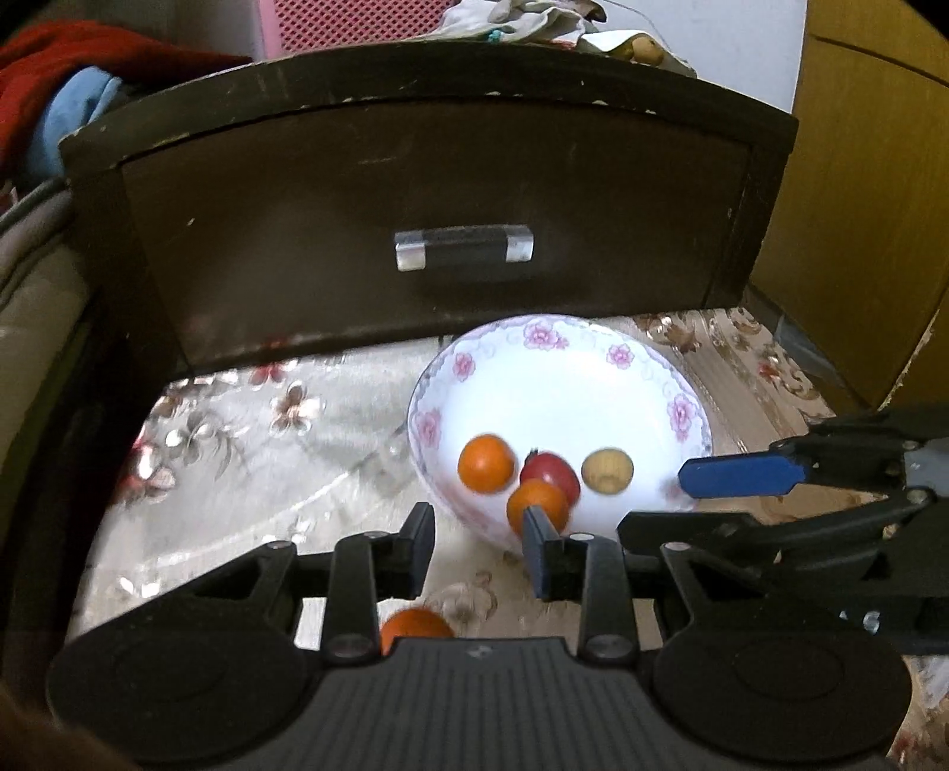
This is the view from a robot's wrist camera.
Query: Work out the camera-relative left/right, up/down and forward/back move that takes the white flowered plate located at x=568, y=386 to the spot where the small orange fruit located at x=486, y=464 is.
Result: left by 5.8 cm, down by 4.5 cm, back by 6.8 cm
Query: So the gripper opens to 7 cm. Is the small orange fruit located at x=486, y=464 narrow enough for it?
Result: yes
